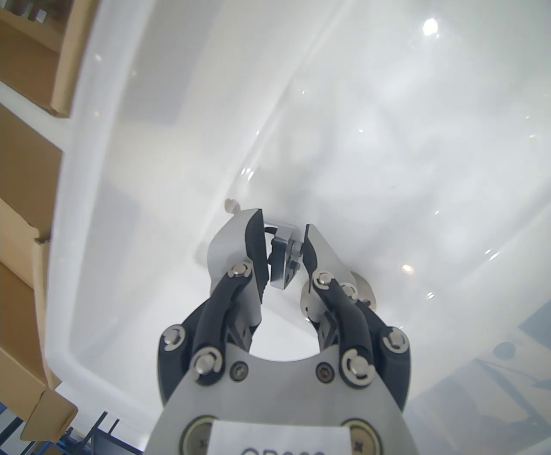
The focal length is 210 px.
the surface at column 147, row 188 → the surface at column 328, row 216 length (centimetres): 12.7
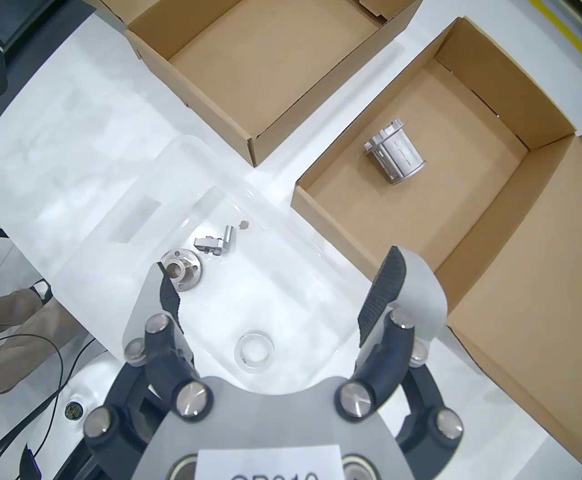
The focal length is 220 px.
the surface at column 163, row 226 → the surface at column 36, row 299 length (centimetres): 86.4
